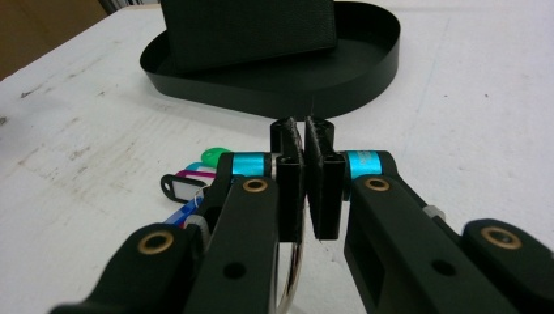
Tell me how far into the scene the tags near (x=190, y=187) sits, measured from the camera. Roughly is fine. 20 cm
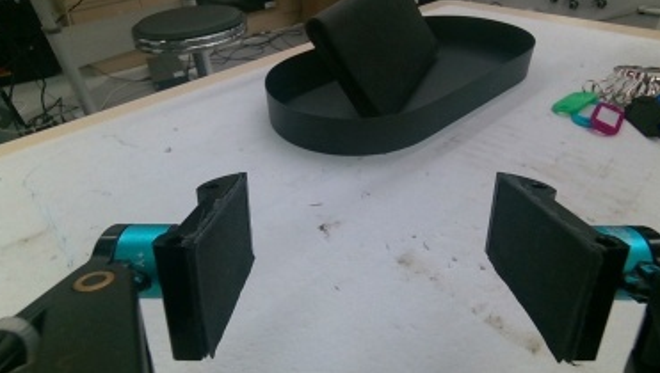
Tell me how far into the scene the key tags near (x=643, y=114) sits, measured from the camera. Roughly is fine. 29 cm
